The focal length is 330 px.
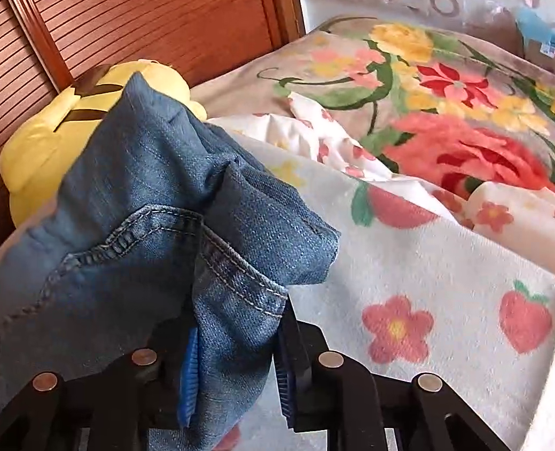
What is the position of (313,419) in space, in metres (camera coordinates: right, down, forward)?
(0.010, 0.045, 0.067)

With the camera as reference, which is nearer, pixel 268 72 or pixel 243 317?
pixel 243 317

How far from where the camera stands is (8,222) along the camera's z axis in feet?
1.748

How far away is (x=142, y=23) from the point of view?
1.898 ft

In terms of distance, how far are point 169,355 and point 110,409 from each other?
0.023m

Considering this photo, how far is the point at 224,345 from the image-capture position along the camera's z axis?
0.311ft

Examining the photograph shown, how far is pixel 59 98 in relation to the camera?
40.2cm

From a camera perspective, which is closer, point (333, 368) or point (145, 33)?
point (333, 368)

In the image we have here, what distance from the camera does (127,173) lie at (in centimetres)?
11.6

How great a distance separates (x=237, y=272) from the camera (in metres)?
0.096

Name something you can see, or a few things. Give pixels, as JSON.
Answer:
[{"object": "pants", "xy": [145, 234]}]

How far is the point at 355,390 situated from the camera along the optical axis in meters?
0.067

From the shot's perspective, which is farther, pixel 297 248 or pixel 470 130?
pixel 470 130

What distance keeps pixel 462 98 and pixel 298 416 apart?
0.779 meters

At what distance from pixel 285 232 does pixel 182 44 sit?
0.768m

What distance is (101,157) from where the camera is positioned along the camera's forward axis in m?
0.118

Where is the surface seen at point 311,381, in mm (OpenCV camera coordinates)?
(9, 38, 75)

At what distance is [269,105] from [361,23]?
1.919 ft
